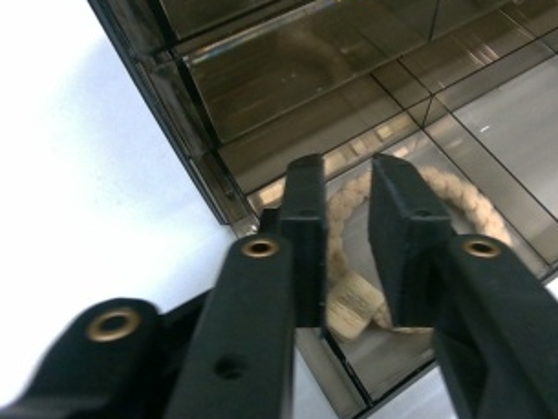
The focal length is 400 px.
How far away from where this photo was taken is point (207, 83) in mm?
89

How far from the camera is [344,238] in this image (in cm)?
12.7

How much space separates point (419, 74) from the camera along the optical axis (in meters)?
0.16

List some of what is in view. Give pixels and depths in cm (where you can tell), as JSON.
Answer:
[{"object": "pulled-out drawer", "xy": [516, 160], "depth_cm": 13.6}, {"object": "rope ring", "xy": [361, 304]}]

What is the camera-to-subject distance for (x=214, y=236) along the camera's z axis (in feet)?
0.46

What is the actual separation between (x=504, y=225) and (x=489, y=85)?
6.4 centimetres

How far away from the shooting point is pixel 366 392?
0.361ft

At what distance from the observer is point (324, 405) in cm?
11.1

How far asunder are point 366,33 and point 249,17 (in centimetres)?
3.6

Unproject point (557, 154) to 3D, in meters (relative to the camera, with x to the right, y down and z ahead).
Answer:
(0.101, -0.020, 0.135)

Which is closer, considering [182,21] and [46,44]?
[182,21]

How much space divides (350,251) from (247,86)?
6.0cm

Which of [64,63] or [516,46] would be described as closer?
[516,46]

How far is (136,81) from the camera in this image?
84mm

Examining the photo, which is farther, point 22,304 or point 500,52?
point 500,52

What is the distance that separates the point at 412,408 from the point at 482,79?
0.13 meters

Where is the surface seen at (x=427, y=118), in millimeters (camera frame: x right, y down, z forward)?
(57, -35, 148)

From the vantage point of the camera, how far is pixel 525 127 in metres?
0.14
